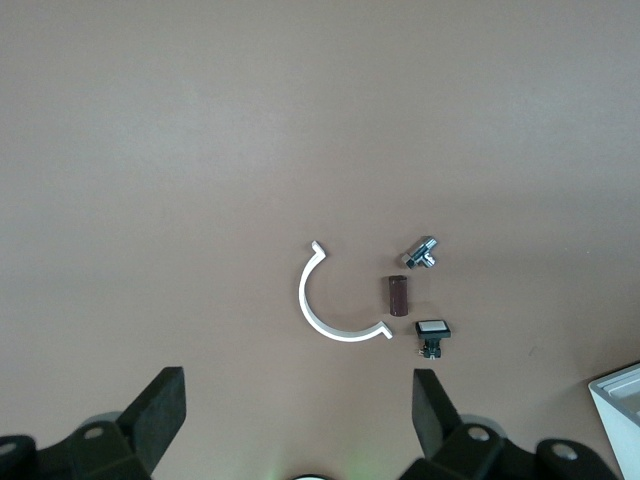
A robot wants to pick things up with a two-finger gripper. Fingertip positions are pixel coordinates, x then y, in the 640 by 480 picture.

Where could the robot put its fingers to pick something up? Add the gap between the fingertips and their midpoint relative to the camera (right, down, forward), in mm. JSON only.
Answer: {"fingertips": [[382, 295], [412, 293]], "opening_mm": 48, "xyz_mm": [120, 82, 630]}

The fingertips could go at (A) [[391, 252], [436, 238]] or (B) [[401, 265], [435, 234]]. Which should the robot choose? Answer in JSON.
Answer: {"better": "B", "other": "slips"}

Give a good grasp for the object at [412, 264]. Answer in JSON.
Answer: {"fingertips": [[411, 241], [434, 269]]}

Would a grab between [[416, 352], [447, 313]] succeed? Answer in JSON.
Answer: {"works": false, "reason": "slips"}

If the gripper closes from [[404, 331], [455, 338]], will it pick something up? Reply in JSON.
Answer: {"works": true}

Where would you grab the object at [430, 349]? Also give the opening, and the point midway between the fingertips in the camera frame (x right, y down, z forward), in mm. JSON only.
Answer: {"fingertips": [[412, 339], [452, 333]], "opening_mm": 66, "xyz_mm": [181, 152, 640]}

